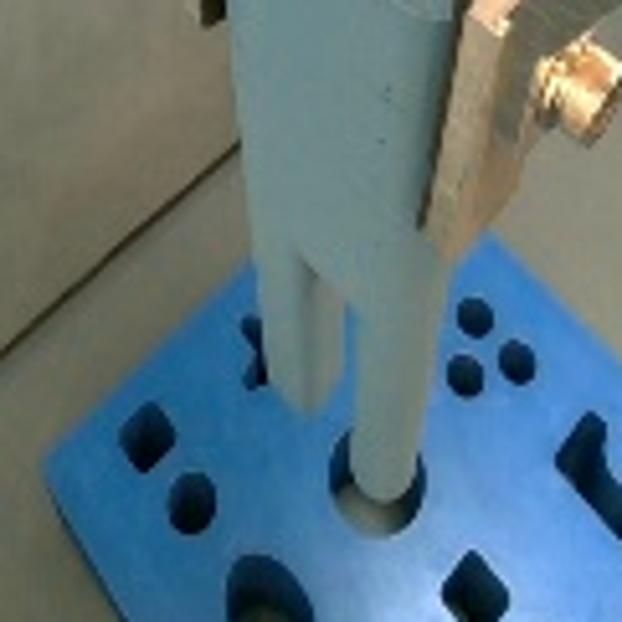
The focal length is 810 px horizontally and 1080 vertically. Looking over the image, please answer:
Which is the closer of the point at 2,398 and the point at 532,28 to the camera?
the point at 532,28

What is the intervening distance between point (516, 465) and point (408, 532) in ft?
0.18

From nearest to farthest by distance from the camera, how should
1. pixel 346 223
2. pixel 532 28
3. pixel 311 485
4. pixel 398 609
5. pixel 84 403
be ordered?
pixel 532 28 → pixel 346 223 → pixel 398 609 → pixel 311 485 → pixel 84 403

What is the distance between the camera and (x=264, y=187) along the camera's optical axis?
0.629ft

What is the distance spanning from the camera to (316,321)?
232mm

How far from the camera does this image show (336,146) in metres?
0.16

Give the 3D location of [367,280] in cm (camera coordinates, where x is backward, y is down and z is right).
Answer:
(-17.8, -0.5, 1.2)

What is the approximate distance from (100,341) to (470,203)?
1.124 ft

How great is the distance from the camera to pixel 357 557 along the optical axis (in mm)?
351

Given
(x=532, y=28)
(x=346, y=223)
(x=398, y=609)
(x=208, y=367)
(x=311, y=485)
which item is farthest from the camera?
(x=208, y=367)

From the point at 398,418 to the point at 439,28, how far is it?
0.11 metres

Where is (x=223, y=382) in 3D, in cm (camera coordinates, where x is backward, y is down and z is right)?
(-38.5, 2.5, -4.2)

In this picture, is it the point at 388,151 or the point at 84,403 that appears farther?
the point at 84,403

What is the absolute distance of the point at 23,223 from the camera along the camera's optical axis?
1.438 feet

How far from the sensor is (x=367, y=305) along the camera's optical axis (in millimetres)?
185

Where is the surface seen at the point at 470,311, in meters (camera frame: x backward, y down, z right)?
(-0.416, 0.000, 0.081)

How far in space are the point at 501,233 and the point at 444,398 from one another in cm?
13.4

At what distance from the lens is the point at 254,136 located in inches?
7.11

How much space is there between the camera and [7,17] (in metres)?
0.42

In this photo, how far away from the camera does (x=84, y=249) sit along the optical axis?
18.13 inches

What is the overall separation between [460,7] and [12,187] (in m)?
0.36

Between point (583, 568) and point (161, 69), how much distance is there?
308 millimetres

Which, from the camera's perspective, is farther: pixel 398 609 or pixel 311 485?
pixel 311 485
